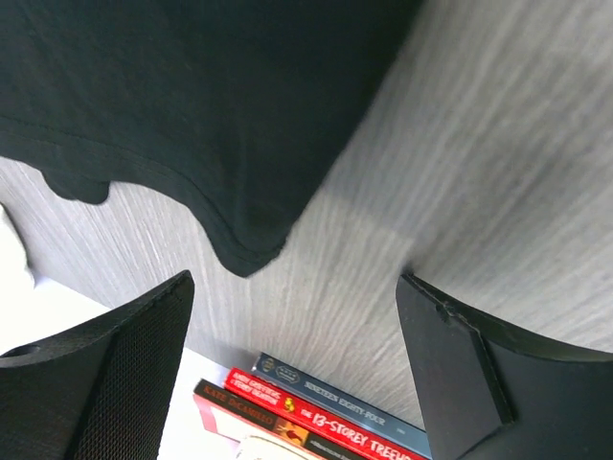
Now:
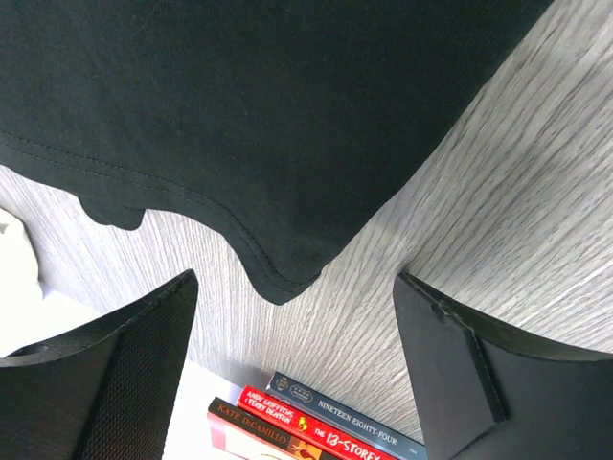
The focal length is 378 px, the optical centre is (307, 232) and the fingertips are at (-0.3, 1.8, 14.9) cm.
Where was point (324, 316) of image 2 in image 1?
[299, 292]
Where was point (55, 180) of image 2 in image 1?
[11, 152]
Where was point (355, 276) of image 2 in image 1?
[323, 247]
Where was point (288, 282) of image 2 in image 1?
[250, 251]
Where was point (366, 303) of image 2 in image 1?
[338, 275]
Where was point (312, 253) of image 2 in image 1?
[269, 219]
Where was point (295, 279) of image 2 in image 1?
[256, 248]
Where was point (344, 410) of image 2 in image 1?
[331, 391]
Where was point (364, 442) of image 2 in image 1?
[351, 422]
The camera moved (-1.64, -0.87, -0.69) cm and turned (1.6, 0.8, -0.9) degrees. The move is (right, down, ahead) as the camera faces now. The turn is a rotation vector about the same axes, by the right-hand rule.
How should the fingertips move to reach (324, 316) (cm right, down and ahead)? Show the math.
In image 1: (299, 292)
Lens distortion: small
With the camera's turn undone = (299, 292) rotated by (-1.6, -0.8, 0.9) degrees = (293, 303)
Shift in x = 293 - 324 = -31 px
Pixels from centre = 293 - 307 = -14 px
Depth = (focal length × move right - pixels from centre × move ahead) / shift = (378 × (-1.64) - (-14) × (-0.69)) / (-31) = (-619.92 - 9.66) / (-31) = -629.58 / (-31) = 20.3 cm
Right of the camera = (x - centre x) × depth / focal length = (324 - 307) × 20.3 / 378 = 0.9 cm
Down from the camera = (y - centre y) × depth / focal length = (316 - 232) × 20.3 / 378 = 4.5 cm
Offset = (right, down, depth) - fingertips = (0.9, 4.5, 20.3) - (-0.3, 1.8, 14.9) = (1.2, 2.7, 5.4) cm
If I closed now, would that point be between the fingertips? no
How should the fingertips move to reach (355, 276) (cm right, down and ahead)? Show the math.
In image 1: (323, 247)
Lens distortion: small
With the camera's turn undone = (323, 247) rotated by (-1.6, -0.8, 0.9) degrees = (317, 258)
Shift in x = 317 - 355 = -38 px
Pixels from centre = 317 - 307 = 10 px
Depth = (focal length × move right - pixels from centre × move ahead) / shift = (378 × (-1.64) - 10 × (-0.69)) / (-38) = (-619.92 - (-6.9)) / (-38) = -613.02 / (-38) = 16.1 cm
Right of the camera = (x - centre x) × depth / focal length = (355 - 307) × 16.1 / 378 = 2.0 cm
Down from the camera = (y - centre y) × depth / focal length = (276 - 232) × 16.1 / 378 = 1.9 cm
Offset = (right, down, depth) - fingertips = (2.0, 1.9, 16.1) - (-0.3, 1.8, 14.9) = (2.3, 0.1, 1.2) cm
If I closed now, would that point be between the fingertips? maybe
